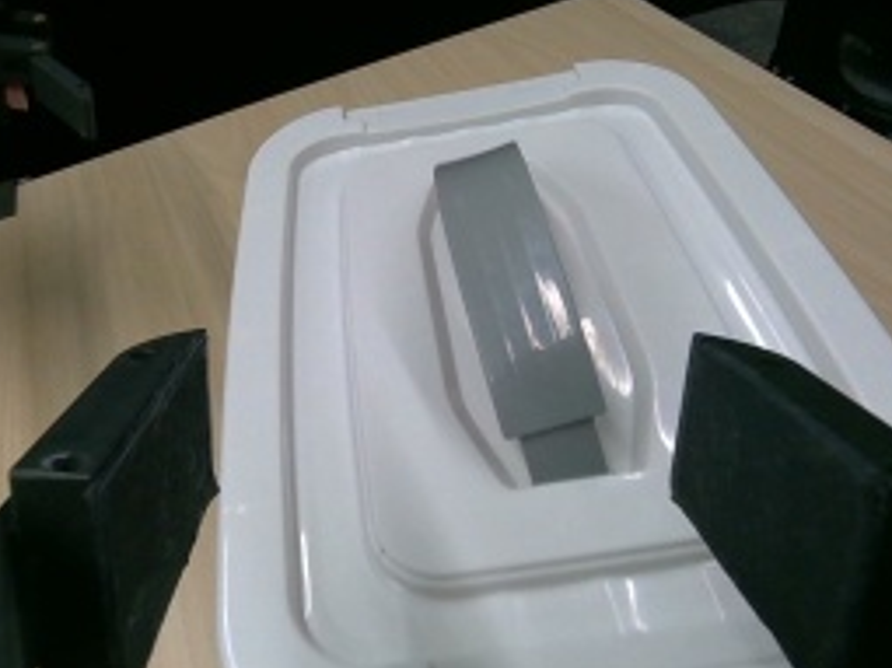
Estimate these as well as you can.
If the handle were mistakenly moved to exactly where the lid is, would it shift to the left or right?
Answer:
left
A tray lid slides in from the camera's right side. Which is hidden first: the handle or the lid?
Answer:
the handle
